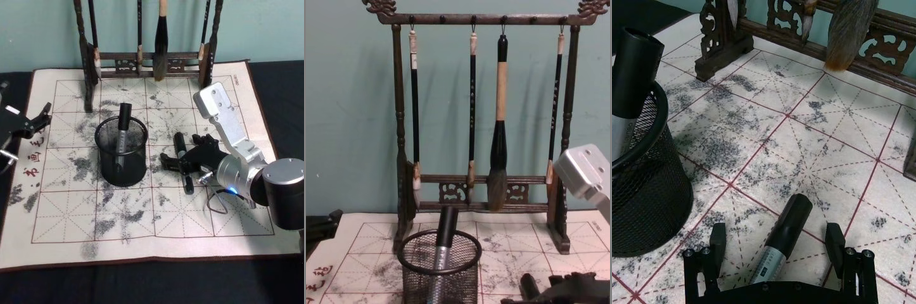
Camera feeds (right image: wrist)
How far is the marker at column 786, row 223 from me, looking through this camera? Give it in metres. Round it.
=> 0.18
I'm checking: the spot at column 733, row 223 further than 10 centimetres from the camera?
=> yep
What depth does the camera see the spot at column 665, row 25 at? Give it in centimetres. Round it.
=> 38
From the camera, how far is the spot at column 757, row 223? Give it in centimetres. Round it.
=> 19
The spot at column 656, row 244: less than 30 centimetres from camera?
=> yep
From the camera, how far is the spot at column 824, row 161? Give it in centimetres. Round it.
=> 23
